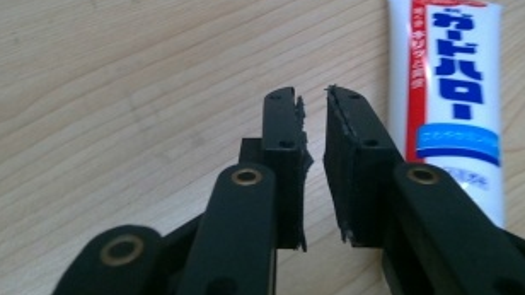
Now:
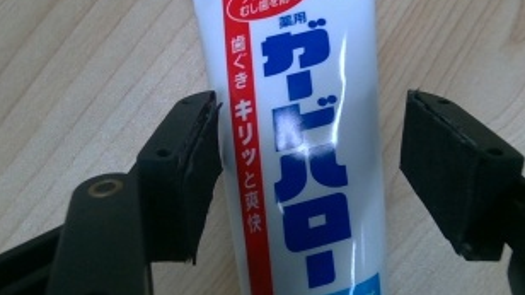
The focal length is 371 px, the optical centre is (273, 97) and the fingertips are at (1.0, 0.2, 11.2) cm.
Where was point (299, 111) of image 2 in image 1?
[452, 43]
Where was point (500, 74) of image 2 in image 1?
out of view
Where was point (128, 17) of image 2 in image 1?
out of view
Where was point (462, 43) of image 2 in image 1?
out of view
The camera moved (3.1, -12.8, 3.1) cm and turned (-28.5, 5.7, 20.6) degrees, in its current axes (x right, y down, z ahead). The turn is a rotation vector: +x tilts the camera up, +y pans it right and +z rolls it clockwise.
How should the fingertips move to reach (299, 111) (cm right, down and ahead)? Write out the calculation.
Match in image 1: (452, 43)
Lens distortion: small
Without the rotation = (452, 43) rotated by (28.5, -5.7, -20.6) degrees = (376, -243)
Disparity in y = -243 - 111 = -354 px
Pixels from centre = -243 - 97 = -340 px
Depth = (focal length * move down - pixels from centre * move ahead) / disparity = (371 * (-12.8) - (-340) * 3.1) / (-354) = (-4748.8 - (-1054)) / (-354) = -3694.8 / (-354) = 10.4 cm
Right of the camera = (x - centre x) * depth / focal length = (299 - 273) * 10.4 / 371 = 0.7 cm
Down from the camera = (y - centre y) * depth / focal length = (111 - 97) * 10.4 / 371 = 0.4 cm
Offset = (right, down, depth) - fingertips = (0.7, 0.4, 10.4) - (1.0, 0.2, 11.2) = (-0.3, 0.2, -0.8) cm
Between the fingers? yes
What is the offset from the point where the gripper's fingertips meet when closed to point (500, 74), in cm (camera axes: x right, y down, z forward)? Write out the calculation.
Match in image 1: out of view, so can't triangulate
Estimated depth: about 12.9 cm
Right of the camera = (x - centre x) * depth / focal length = (500 - 273) * 12.9 / 371 = 7.9 cm
Down from the camera = (y - centre y) * depth / focal length = (74 - 97) * 12.9 / 371 = -0.8 cm
Offset = (right, down, depth) - fingertips = (7.9, -0.8, 12.9) - (1.0, 0.2, 11.2) = (6.9, -1.0, 1.7) cm
Between the fingers? no
